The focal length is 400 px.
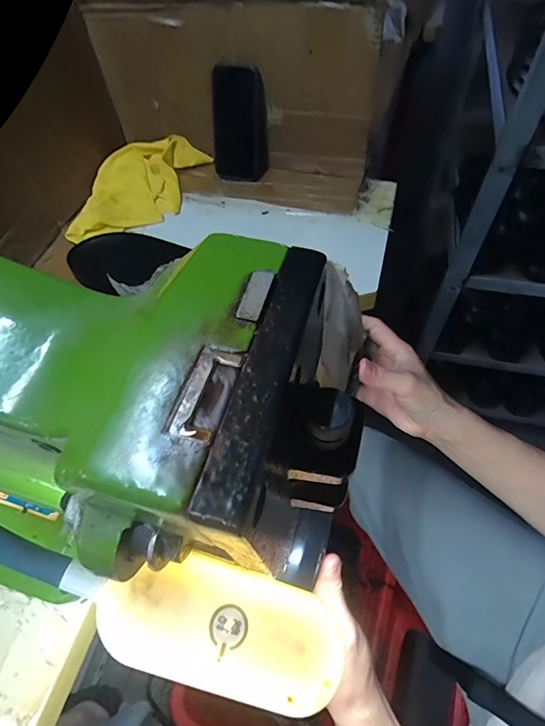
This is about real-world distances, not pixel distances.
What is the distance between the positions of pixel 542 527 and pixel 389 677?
1.969 ft

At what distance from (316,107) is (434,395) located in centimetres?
55.5

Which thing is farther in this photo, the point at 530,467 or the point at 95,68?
the point at 95,68

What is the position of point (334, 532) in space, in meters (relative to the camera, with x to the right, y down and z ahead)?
(0.173, 0.471, 1.105)

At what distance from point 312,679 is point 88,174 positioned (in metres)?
0.85

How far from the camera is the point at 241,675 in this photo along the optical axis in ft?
0.38

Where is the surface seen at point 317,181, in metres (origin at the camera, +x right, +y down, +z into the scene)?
(0.084, -0.338, 0.740)

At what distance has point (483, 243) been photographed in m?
0.69

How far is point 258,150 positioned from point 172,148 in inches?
6.49

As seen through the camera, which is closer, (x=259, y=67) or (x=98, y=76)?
(x=259, y=67)

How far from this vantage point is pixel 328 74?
0.63 m

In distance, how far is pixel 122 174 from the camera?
0.76 meters

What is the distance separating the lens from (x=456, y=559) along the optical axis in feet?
1.69

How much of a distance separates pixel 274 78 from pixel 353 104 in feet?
0.46

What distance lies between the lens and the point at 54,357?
117 mm

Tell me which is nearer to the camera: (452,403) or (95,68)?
(452,403)

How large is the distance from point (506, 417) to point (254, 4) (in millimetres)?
1109

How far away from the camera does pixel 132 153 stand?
0.78 metres

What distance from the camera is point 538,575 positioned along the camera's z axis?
462 millimetres

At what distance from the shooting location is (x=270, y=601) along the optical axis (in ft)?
0.41

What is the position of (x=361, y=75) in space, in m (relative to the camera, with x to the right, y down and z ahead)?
(0.137, -0.444, 0.615)

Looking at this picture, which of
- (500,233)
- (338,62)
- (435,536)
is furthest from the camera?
(500,233)

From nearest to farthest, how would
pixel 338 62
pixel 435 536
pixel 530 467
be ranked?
pixel 530 467 < pixel 435 536 < pixel 338 62
